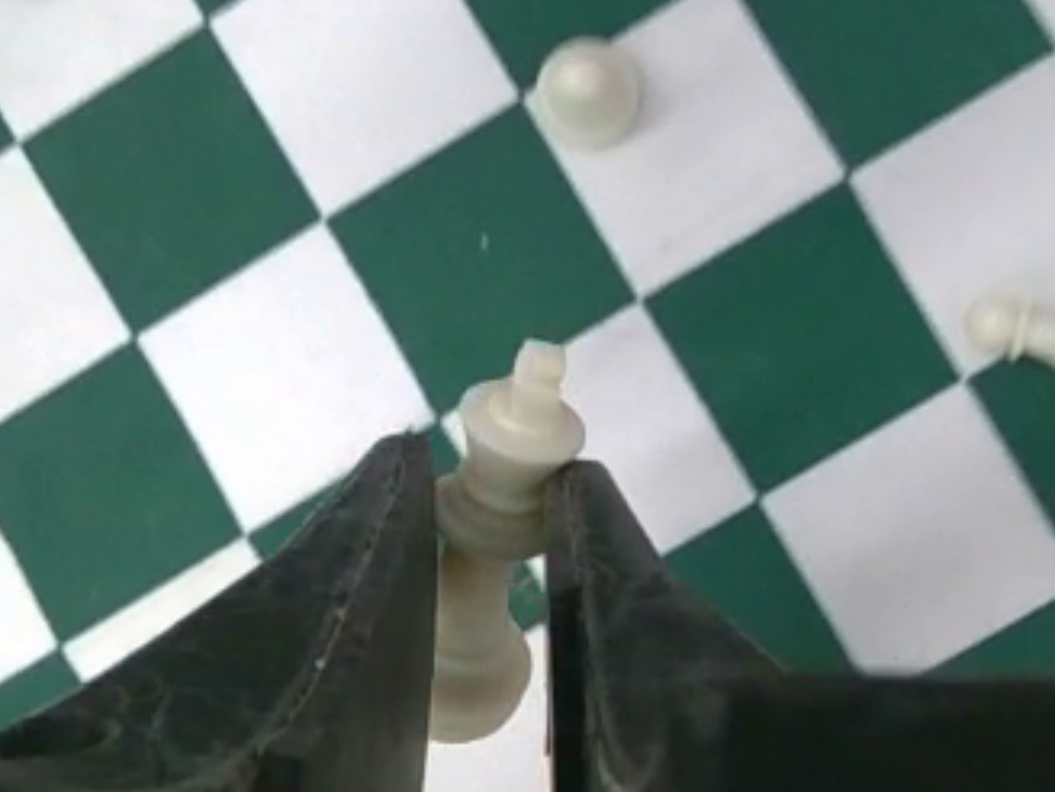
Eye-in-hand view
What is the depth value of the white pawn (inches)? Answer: The white pawn sits about 8.4 in away.
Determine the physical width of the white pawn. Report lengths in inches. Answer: Approximately 0.7 in.
